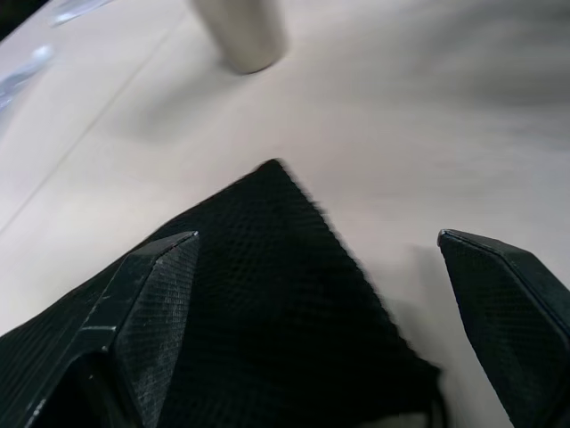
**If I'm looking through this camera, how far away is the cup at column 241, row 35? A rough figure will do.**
9 in

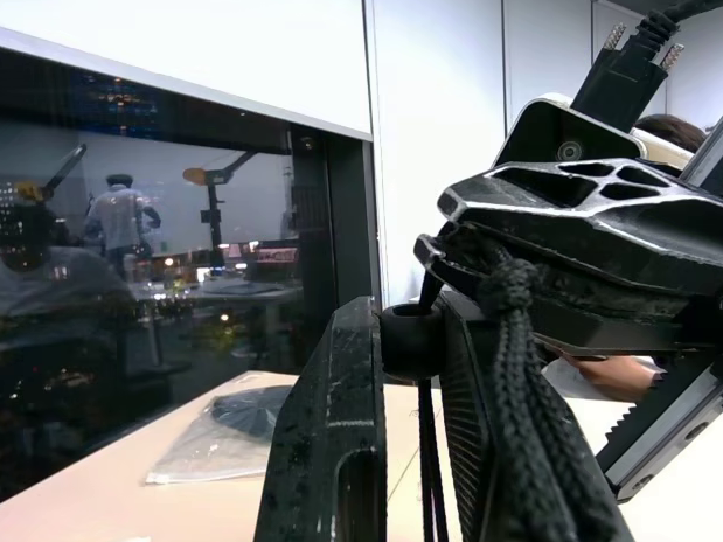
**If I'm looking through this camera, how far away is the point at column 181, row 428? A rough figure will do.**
25 in

